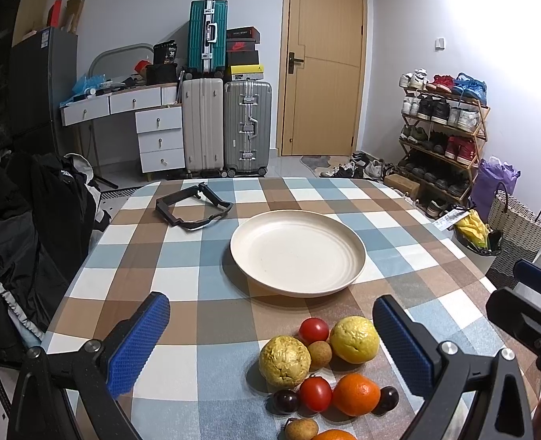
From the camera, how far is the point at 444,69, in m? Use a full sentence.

The point at 444,69 is at a depth of 1.31 m.

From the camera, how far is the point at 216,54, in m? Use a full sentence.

The point at 216,54 is at a depth of 1.46 m.

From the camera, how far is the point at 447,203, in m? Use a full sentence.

The point at 447,203 is at a depth of 1.37 m.

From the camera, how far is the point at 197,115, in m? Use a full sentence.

The point at 197,115 is at a depth of 1.60 m.

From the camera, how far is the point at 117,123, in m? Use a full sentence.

The point at 117,123 is at a depth of 1.81 m.

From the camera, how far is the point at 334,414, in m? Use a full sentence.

The point at 334,414 is at a depth of 0.16 m.

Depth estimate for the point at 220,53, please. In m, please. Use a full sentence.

From the look of it, the point at 220,53 is 1.46 m from the camera.

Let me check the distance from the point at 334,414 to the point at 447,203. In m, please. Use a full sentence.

In the real scene, the point at 334,414 and the point at 447,203 are separated by 1.71 m, point to point.

